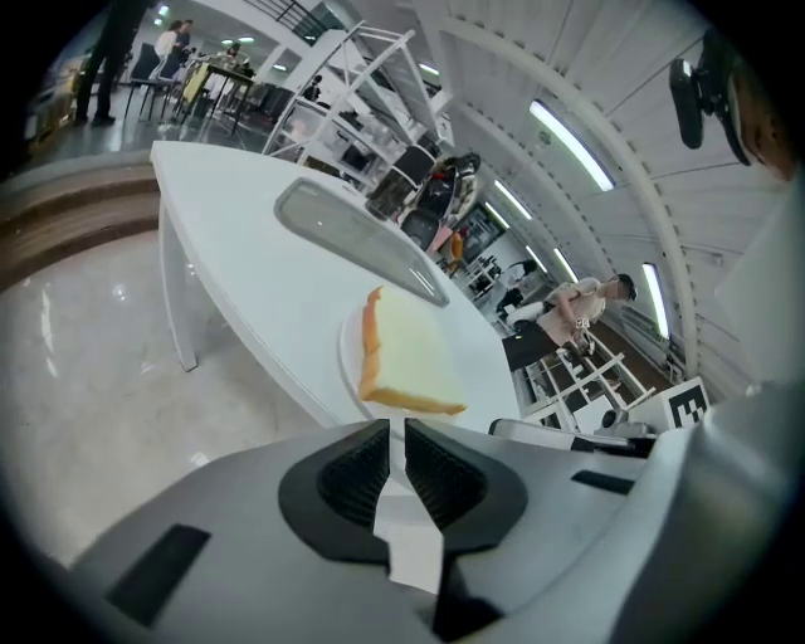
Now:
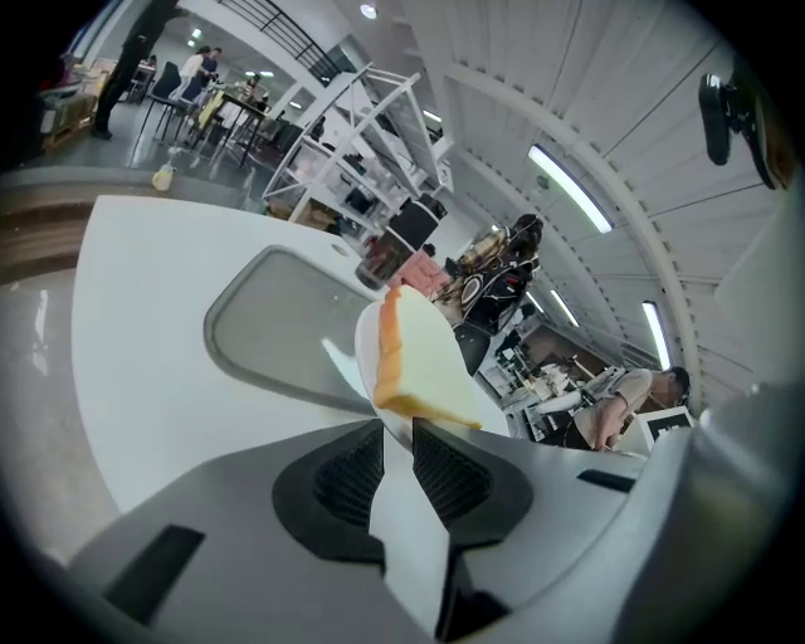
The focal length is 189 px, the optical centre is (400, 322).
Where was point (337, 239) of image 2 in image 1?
[345, 183]
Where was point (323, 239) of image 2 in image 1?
[335, 182]
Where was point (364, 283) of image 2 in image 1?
[373, 215]
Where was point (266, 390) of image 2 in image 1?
[317, 247]
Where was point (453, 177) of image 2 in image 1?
[453, 131]
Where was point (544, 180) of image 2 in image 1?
[545, 135]
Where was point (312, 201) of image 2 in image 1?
[310, 159]
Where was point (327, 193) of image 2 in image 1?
[324, 150]
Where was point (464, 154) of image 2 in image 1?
[464, 107]
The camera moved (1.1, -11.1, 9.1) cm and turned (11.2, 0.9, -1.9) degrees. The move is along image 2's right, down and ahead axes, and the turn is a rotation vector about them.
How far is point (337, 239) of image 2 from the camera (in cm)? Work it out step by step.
In image 1: (345, 183)
Lens distortion: too large to triangulate
Depth by eye ≈ 55.3 cm
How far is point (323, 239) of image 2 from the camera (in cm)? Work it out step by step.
In image 1: (335, 182)
Lens distortion: too large to triangulate
Depth by eye ≈ 46.8 cm
